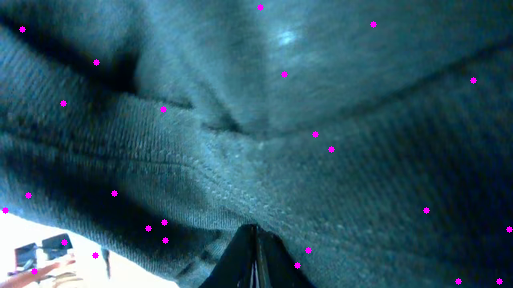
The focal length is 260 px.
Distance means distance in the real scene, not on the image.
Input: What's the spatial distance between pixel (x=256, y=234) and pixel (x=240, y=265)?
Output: around 2 cm
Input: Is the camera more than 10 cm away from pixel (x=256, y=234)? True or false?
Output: false
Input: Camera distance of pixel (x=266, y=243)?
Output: around 7 cm
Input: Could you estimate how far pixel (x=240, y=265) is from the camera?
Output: around 6 cm
